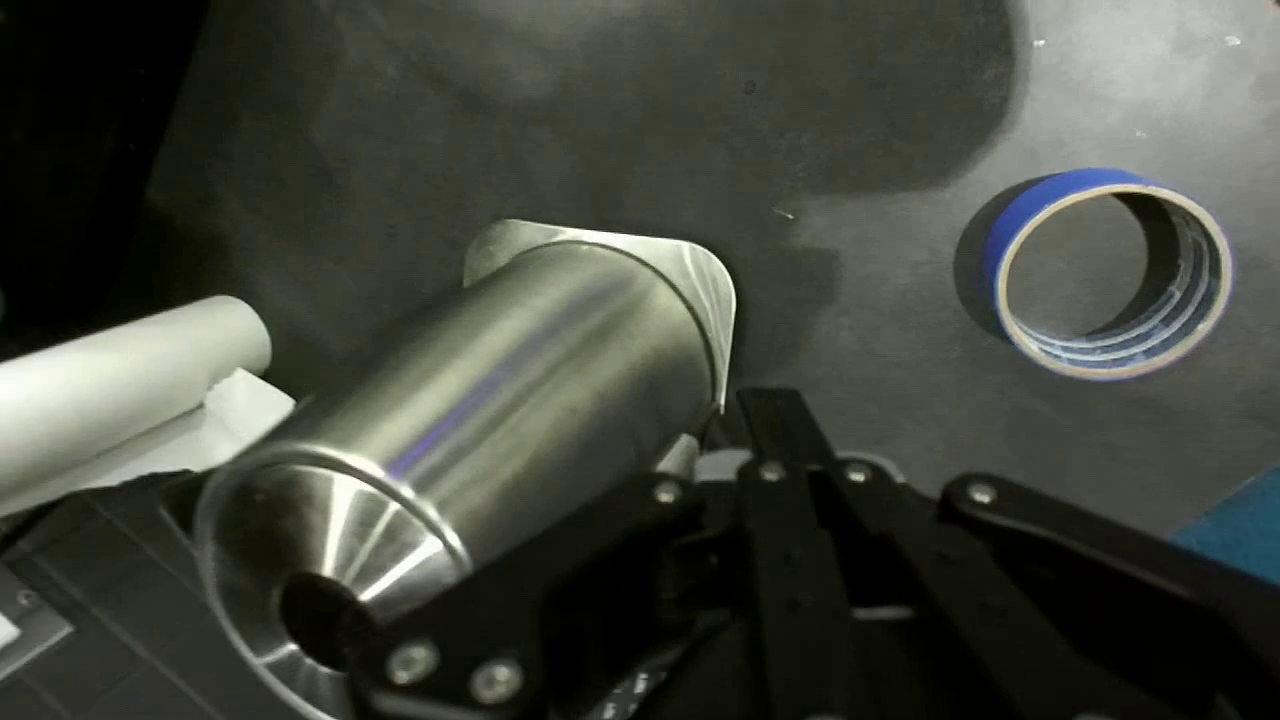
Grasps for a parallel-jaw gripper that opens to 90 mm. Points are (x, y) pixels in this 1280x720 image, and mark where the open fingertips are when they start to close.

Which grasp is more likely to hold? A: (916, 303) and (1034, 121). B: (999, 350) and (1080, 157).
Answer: B

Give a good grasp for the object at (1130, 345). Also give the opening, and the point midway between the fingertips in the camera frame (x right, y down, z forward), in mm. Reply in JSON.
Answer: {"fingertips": [[994, 352], [1047, 308]], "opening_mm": 30, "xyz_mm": [175, -14, 339]}

